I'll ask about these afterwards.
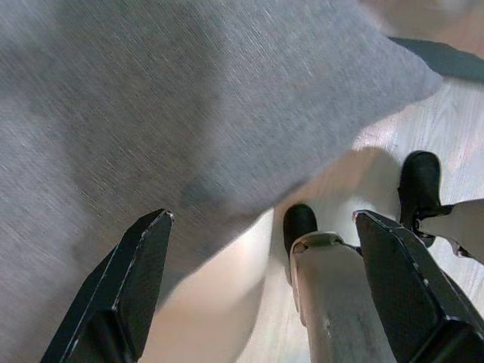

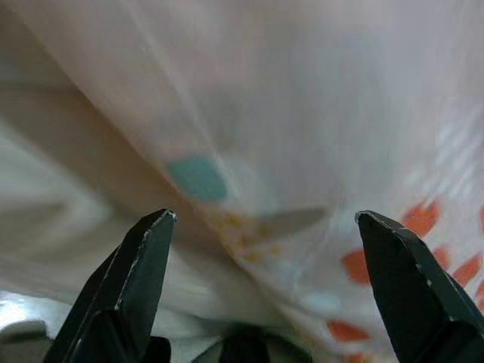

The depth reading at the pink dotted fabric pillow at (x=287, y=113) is ten centimetres.
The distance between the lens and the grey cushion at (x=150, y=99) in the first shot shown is twelve centimetres.
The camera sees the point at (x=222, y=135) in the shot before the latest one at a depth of thirteen centimetres.
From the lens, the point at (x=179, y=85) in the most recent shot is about nine centimetres away.
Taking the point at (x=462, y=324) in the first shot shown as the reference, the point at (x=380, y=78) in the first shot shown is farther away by seven centimetres.
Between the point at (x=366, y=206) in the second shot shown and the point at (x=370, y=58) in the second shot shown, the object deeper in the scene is the point at (x=366, y=206) in the second shot shown.
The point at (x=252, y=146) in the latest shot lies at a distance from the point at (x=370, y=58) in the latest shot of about four centimetres.
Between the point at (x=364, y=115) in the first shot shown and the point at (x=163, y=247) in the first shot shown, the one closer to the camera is the point at (x=163, y=247) in the first shot shown.
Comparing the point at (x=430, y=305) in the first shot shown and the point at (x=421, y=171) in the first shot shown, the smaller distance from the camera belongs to the point at (x=430, y=305) in the first shot shown.
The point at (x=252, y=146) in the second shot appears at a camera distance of eleven centimetres.
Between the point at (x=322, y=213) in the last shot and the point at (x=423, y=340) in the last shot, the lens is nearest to the point at (x=423, y=340) in the last shot.
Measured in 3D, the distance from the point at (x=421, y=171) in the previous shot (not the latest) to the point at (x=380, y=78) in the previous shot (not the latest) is fifty-three centimetres.
